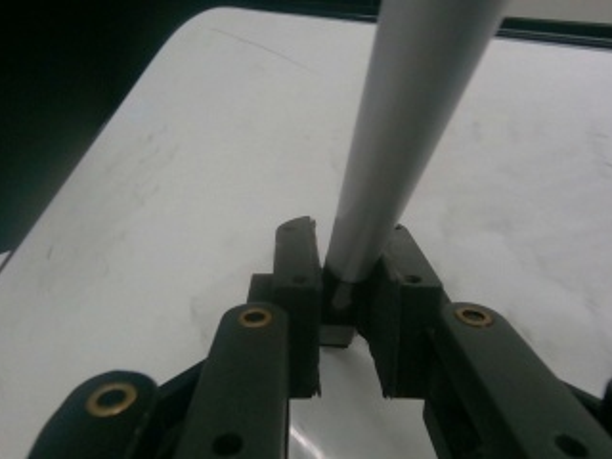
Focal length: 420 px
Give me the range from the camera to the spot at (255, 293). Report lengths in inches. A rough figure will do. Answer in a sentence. The camera sees the spot at (255, 293) at a depth of 3 inches.
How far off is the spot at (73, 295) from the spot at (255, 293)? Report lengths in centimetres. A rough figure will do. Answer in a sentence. The distance separating the spot at (255, 293) and the spot at (73, 295) is roughly 13 centimetres.
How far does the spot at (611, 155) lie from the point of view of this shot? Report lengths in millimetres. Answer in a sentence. From the lens, the spot at (611, 155) is about 107 millimetres away.
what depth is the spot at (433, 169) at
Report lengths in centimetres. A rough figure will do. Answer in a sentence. The spot at (433, 169) lies at roughly 13 centimetres from the camera.
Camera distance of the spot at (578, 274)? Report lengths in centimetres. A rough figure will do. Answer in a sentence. The spot at (578, 274) is at a depth of 10 centimetres.
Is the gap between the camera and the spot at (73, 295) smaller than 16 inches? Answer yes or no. Yes.
